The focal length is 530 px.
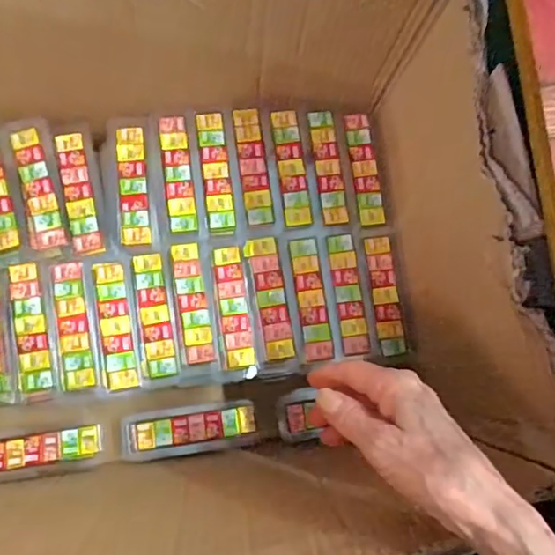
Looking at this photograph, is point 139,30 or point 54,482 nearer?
point 139,30

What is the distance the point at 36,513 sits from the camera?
430 mm

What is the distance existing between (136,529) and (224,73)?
0.402 meters

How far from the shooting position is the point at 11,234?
1.687 ft

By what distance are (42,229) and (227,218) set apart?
0.179 metres

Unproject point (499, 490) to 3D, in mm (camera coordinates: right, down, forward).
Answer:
(104, 100, 250)

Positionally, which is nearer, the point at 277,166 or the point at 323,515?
the point at 323,515

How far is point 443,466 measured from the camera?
25.7 centimetres

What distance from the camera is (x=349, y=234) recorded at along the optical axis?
1.775ft

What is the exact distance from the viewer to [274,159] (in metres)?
0.549

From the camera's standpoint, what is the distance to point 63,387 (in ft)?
1.625

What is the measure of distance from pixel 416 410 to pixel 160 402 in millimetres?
384

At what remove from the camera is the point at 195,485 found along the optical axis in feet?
1.533

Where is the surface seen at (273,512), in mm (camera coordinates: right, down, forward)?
(-3, 166, 378)

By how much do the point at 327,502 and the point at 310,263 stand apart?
0.743 feet

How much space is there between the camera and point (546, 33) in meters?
0.282

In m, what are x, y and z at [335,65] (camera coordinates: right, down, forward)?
(0.054, -0.198, 0.499)

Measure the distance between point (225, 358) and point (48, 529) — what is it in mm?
205

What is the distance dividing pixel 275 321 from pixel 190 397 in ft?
0.500

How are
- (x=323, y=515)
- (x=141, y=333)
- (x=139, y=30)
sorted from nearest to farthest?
(x=323, y=515)
(x=139, y=30)
(x=141, y=333)

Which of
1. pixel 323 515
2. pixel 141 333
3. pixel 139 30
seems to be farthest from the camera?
pixel 141 333

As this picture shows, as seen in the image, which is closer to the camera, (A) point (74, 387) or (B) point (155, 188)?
(A) point (74, 387)

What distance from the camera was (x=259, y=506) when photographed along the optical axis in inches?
15.48
